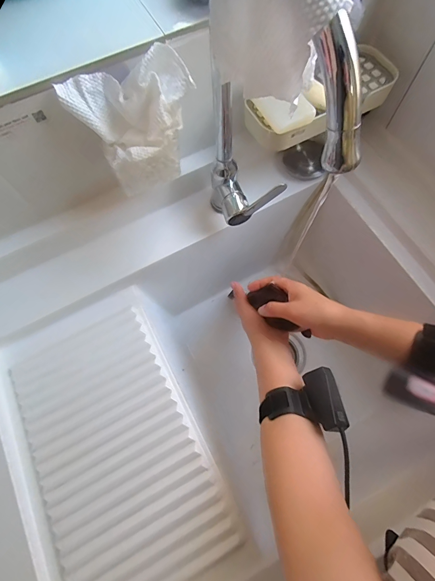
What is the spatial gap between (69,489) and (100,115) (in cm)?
47.6

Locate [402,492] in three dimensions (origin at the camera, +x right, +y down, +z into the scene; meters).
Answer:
(0.238, 0.260, 0.405)

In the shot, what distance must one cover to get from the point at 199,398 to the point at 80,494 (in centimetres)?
24.8

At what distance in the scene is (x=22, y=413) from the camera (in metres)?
0.454

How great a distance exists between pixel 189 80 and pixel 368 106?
0.891 feet

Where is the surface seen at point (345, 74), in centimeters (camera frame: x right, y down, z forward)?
(8.3, -14.1, 20.5)

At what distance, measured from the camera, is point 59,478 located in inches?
16.70

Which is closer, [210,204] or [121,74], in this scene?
[121,74]

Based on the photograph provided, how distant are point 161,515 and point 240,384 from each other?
0.278 metres

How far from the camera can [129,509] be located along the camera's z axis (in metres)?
0.420

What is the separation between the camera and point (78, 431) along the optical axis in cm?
45.4

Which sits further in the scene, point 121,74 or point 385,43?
point 385,43

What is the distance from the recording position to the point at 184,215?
53.9 cm

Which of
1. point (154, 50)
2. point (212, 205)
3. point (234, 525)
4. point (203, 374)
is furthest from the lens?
point (203, 374)

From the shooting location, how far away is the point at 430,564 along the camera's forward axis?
0.642 feet

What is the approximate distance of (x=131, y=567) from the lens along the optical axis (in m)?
0.397

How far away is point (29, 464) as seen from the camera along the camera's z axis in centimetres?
42.3

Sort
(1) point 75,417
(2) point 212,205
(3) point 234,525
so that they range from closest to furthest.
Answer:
1. (3) point 234,525
2. (1) point 75,417
3. (2) point 212,205

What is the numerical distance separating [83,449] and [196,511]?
0.178m

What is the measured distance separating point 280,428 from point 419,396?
0.157 meters

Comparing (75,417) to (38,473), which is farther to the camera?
(75,417)

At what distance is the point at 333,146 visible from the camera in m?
0.233

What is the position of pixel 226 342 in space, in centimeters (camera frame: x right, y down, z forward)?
(1.8, 11.0, 66.9)
